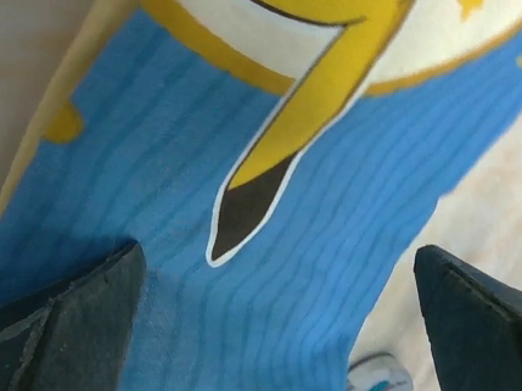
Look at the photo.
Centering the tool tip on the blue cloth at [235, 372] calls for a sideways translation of 0.7 inches to the left.
